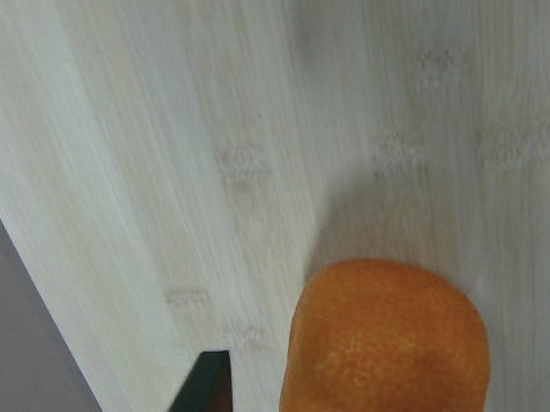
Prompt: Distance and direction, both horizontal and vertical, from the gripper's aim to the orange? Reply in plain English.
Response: Slide 0.4 cm left and 1.4 cm down.

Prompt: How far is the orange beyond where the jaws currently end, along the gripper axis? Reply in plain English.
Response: About 2.3 cm along the axis.

